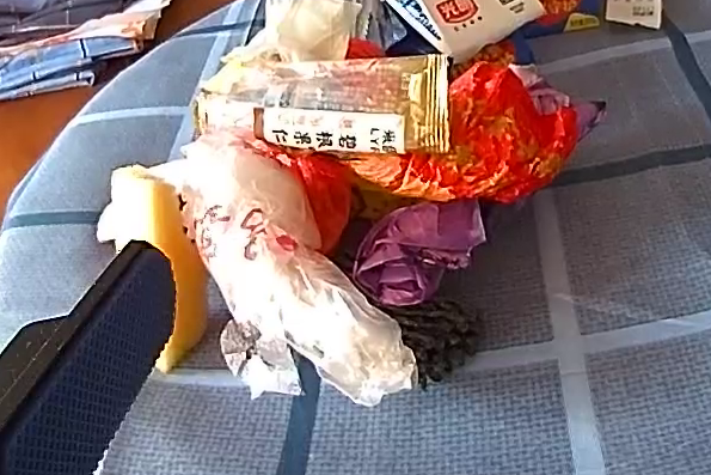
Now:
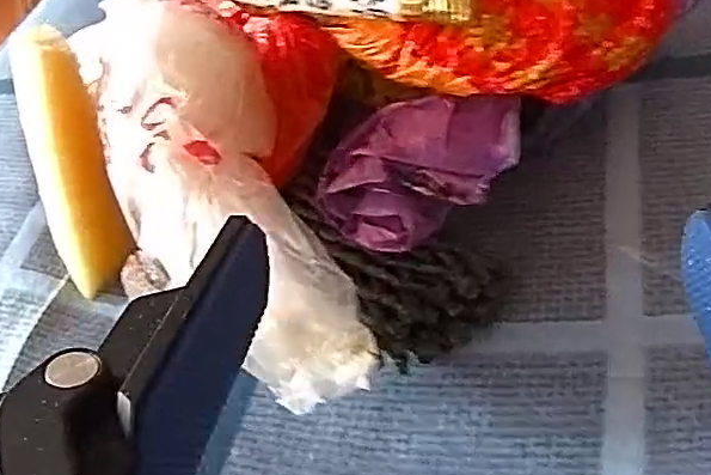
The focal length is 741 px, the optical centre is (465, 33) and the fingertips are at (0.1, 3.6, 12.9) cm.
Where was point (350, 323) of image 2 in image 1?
[399, 346]
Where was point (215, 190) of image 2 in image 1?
[295, 269]
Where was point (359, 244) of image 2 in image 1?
[384, 302]
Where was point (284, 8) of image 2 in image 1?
[320, 149]
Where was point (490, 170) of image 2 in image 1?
[469, 246]
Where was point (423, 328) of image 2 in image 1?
[436, 353]
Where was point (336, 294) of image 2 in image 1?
[387, 329]
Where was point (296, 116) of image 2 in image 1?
[328, 223]
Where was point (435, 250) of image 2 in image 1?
[437, 302]
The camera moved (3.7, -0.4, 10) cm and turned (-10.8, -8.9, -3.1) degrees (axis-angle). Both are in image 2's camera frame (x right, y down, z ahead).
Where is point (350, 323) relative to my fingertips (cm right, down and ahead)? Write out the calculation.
Same point in image 1: (399, 346)
Lens distortion: noticeable, but triangulation still works here
With the camera's turn undone = (399, 346) rotated by (10.8, 8.9, 3.1) degrees = (503, 190)
Parallax in x = 503 - 350 = 153 px
Pixels from centre = 503 - 465 = 38 px
Depth = (focal length * move right - pixels from centre * move ahead) / parallax = (741 * 3.7 - 38 * 10) / 153 = (2741.7 - 380) / 153 = 2361.7 / 153 = 15.4 cm
Right of the camera ~ -2.5 cm
Down from the camera ~ 6.4 cm
Offset = (right, down, depth) - fingertips = (-2.5, 6.4, 15.4) - (0.1, 3.6, 12.9) = (-2.6, 2.8, 2.5) cm
Between the fingers? no
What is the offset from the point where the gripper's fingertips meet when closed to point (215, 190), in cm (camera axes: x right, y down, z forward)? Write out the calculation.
Same point in image 1: (295, 269)
Lens distortion: noticeable, but triangulation still works here
With the camera's turn undone = (295, 269) rotated by (10.8, 8.9, 3.1) degrees = (409, 113)
Parallax in x = 409 - 215 = 194 px
Pixels from centre = 409 - 465 = -56 px
Depth = (focal length * move right - pixels from centre * move ahead) / parallax = (741 * 3.7 - (-56) * 10) / 194 = (2741.7 - (-560)) / 194 = 3301.7 / 194 = 17.0 cm
Right of the camera ~ -6.1 cm
Down from the camera ~ 3.8 cm
Offset = (right, down, depth) - fingertips = (-6.1, 3.8, 17.0) - (0.1, 3.6, 12.9) = (-6.2, 0.2, 4.1) cm
Between the fingers? no
